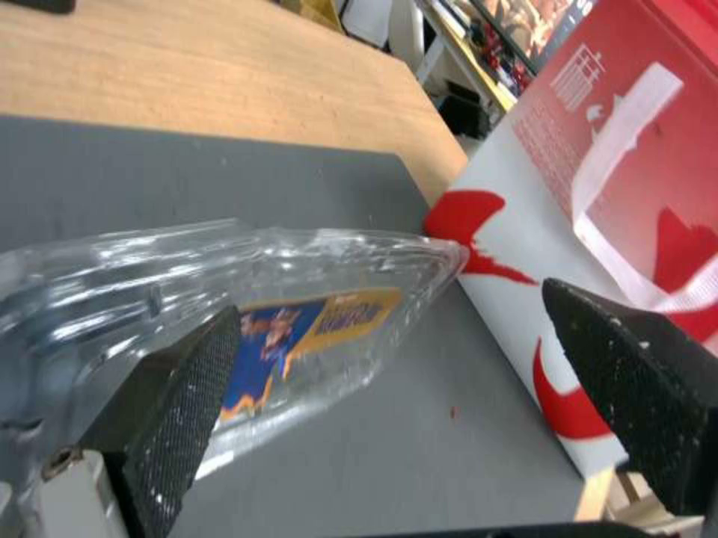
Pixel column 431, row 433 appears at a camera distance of 12.1 inches.
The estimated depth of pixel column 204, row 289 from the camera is 9.9 inches.
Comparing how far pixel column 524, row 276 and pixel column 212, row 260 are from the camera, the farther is pixel column 524, row 276.
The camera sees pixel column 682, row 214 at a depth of 11.0 inches.
